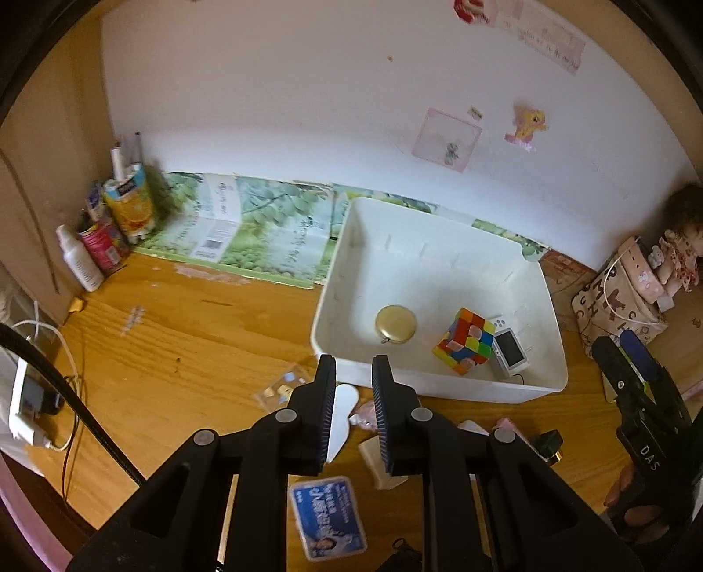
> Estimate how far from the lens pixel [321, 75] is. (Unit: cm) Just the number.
23.4
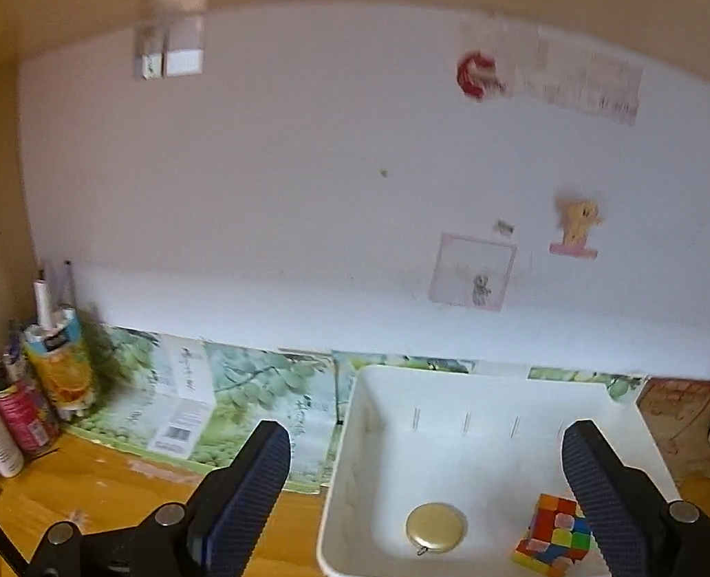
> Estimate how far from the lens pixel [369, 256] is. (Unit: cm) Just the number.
38.4
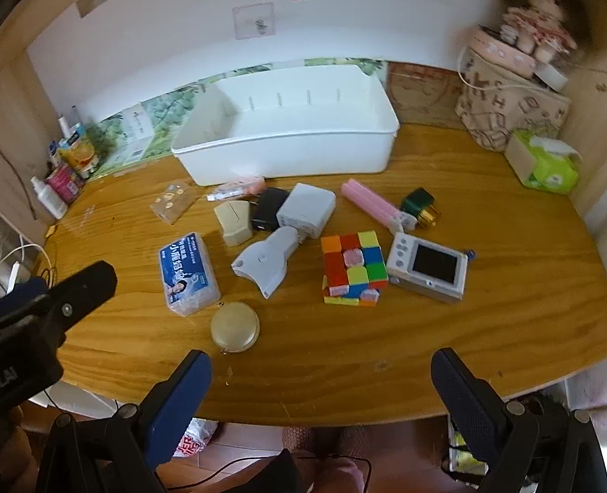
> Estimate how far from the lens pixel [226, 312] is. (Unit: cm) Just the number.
27.8
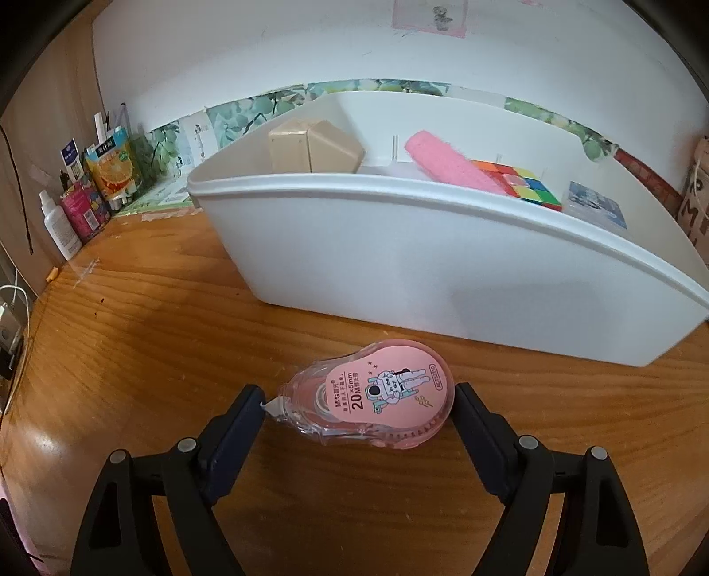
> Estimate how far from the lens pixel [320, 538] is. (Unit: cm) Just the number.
8.6
